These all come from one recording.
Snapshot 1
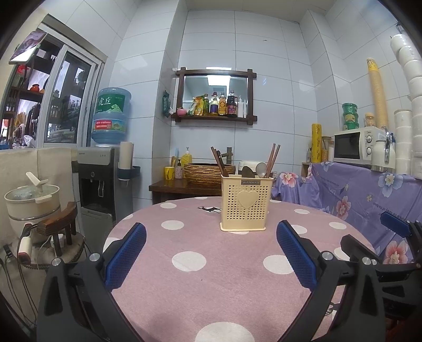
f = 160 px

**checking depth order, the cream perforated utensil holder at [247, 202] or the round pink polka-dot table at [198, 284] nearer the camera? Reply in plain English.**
Comparing the cream perforated utensil holder at [247, 202] with the round pink polka-dot table at [198, 284], the nearer to the camera is the round pink polka-dot table.

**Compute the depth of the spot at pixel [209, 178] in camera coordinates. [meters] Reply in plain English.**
The camera is separated from the spot at pixel [209, 178] by 1.058 m.

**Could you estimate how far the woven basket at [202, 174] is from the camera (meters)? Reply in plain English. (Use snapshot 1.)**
The woven basket at [202, 174] lies at roughly 1.056 m from the camera.

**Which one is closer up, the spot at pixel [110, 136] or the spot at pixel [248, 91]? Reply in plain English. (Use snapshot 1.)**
Of the spot at pixel [248, 91] and the spot at pixel [110, 136], the one nearer the lens is the spot at pixel [110, 136].

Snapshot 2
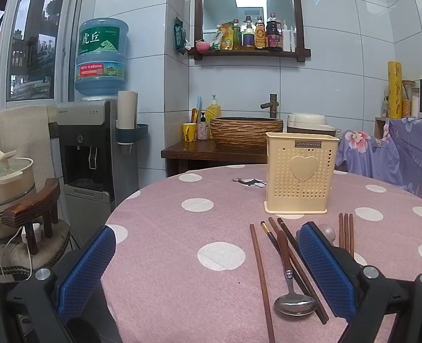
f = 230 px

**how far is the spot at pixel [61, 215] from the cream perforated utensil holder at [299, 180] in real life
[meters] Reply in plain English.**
The distance of the cream perforated utensil holder at [299, 180] from the spot at pixel [61, 215] is about 1.158 m.

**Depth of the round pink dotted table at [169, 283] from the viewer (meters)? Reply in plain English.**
The depth of the round pink dotted table at [169, 283] is 0.256 m.

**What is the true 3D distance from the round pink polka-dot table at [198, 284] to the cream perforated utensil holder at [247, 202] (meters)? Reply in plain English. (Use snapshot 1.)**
The distance separating the round pink polka-dot table at [198, 284] and the cream perforated utensil holder at [247, 202] is roughly 0.260 m.

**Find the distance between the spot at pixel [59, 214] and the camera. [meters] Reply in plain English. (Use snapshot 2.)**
The spot at pixel [59, 214] sits 1.003 m from the camera.

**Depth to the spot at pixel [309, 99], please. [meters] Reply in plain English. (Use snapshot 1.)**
Measured from the camera, the spot at pixel [309, 99] is 1.341 m away.

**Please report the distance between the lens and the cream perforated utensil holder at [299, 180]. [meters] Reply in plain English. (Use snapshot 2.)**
Seen from the camera, the cream perforated utensil holder at [299, 180] lies at a depth of 0.418 m.

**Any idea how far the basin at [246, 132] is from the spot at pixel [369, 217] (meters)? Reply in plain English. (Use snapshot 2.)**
The 3D distance between the basin at [246, 132] and the spot at pixel [369, 217] comes to 0.711 m.

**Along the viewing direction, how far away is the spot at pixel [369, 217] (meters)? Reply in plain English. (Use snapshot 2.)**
In camera coordinates, the spot at pixel [369, 217] has a depth of 0.392 m.

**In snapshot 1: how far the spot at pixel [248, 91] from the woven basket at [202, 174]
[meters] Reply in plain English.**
The distance of the spot at pixel [248, 91] from the woven basket at [202, 174] is about 0.944 m.

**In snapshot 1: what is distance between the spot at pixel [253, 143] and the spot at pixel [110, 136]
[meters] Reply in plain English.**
distance from the spot at pixel [253, 143] to the spot at pixel [110, 136] is roughly 1.186 m

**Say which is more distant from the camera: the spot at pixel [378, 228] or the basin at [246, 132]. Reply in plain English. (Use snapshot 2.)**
Checking the spot at pixel [378, 228] against the basin at [246, 132], the farther from the camera turns out to be the basin at [246, 132].

